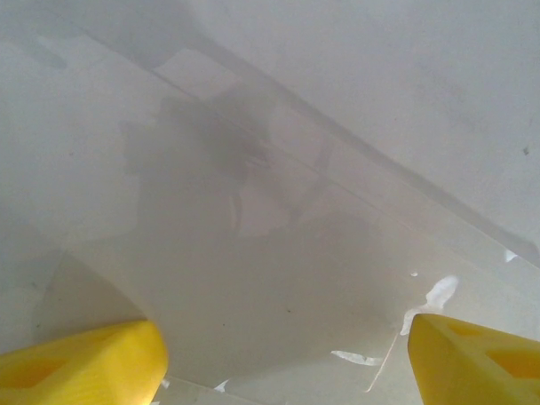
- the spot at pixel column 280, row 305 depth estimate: 4in
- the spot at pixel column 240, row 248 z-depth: 4in
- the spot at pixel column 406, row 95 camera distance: 4in
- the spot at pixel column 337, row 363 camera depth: 4in
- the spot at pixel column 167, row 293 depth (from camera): 3in
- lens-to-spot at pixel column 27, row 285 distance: 3in
